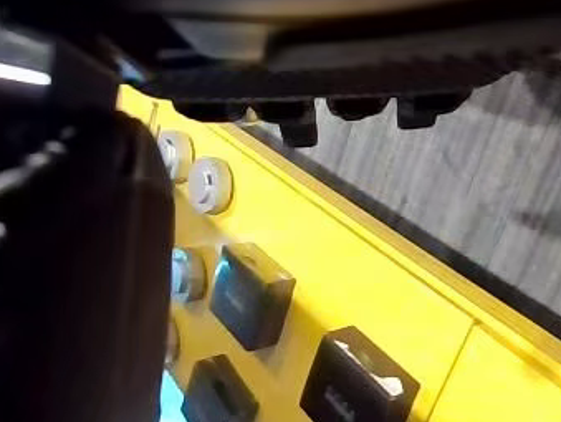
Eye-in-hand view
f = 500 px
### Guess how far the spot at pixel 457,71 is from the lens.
66 millimeters

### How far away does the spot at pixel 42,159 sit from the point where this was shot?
43 millimeters

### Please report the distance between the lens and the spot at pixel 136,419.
72 millimeters

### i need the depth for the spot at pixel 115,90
57 millimeters

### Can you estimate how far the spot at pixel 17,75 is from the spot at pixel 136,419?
50 millimeters

